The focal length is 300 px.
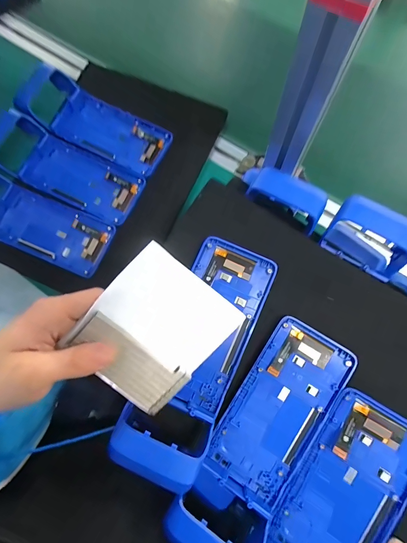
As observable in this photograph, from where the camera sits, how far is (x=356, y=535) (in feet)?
0.866

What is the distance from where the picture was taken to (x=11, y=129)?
1.394 ft

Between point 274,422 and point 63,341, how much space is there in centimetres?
20.9

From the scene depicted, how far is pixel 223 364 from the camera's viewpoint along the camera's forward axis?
0.989ft

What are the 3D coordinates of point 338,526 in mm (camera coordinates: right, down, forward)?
(120, 226, 270)

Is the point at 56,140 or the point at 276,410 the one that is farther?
the point at 56,140

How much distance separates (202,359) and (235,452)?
0.381 ft

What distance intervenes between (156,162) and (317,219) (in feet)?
0.825

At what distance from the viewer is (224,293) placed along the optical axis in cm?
31.1

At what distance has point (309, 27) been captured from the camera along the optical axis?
0.218 meters

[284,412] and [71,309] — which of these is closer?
[71,309]

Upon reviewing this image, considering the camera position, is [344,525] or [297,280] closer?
[344,525]

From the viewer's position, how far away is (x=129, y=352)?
0.243 m

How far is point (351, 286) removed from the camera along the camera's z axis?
14.04 inches

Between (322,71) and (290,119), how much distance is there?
6.3 centimetres

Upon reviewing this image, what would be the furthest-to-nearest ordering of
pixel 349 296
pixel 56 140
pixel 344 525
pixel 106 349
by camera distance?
pixel 56 140, pixel 349 296, pixel 344 525, pixel 106 349

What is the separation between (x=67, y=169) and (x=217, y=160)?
0.733 ft

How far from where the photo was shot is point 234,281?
0.313 metres

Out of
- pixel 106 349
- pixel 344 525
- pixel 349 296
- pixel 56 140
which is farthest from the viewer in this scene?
pixel 56 140

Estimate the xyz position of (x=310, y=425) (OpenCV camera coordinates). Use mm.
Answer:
(102, 148, 291)

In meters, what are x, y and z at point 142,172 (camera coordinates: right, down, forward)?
(-0.088, -0.143, 0.439)

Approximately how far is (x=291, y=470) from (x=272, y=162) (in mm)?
330

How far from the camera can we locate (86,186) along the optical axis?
1.455 feet
